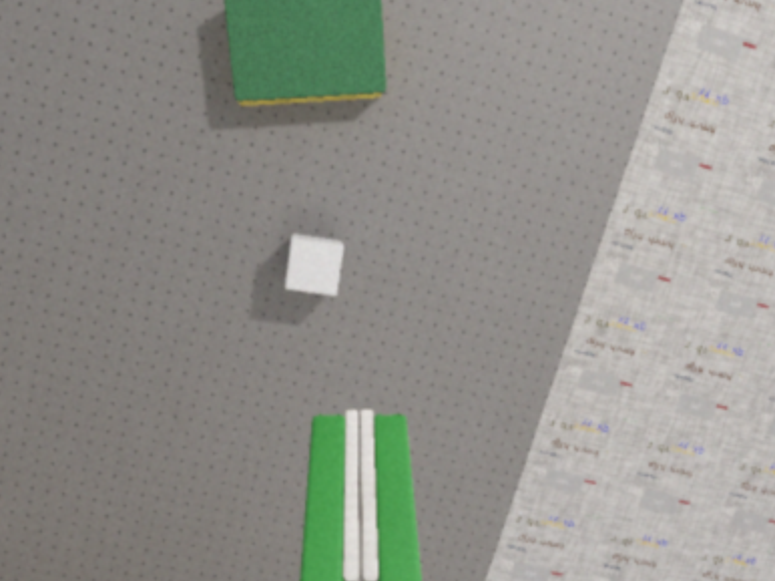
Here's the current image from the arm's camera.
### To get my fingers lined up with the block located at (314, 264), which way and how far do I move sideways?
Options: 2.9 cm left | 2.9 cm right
2.9 cm left

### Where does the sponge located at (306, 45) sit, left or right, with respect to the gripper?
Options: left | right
left

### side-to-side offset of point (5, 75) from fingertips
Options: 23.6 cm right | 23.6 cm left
23.6 cm left

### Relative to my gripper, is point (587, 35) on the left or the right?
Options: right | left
right

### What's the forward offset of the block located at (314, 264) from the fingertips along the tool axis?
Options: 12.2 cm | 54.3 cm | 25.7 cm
25.7 cm

